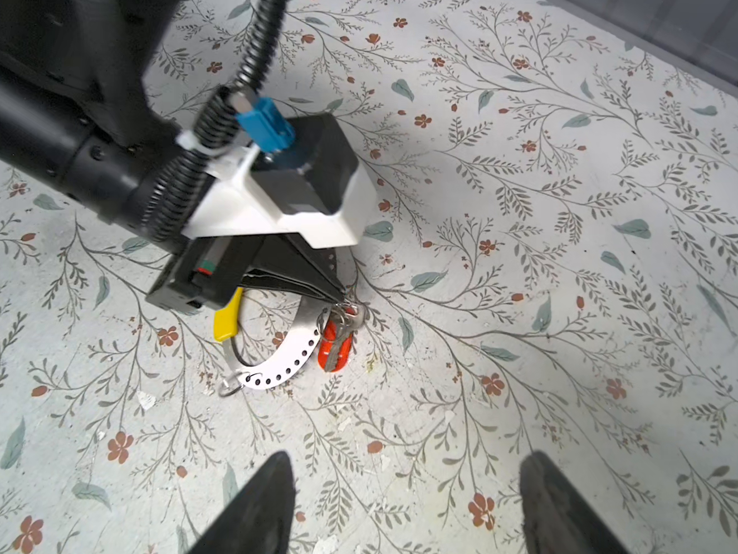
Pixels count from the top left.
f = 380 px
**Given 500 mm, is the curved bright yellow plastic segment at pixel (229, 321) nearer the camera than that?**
Yes.

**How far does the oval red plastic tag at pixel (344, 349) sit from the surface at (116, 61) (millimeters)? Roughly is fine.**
About 207 mm.

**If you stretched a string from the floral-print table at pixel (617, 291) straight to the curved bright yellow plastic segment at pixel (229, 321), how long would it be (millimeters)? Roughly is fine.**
About 309 mm.

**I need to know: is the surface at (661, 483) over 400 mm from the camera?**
No.

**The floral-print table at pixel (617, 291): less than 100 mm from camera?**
No.

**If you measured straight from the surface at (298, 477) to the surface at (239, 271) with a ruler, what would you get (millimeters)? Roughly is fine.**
About 145 mm.

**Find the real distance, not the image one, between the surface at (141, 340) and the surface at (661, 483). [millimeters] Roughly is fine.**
About 387 mm.

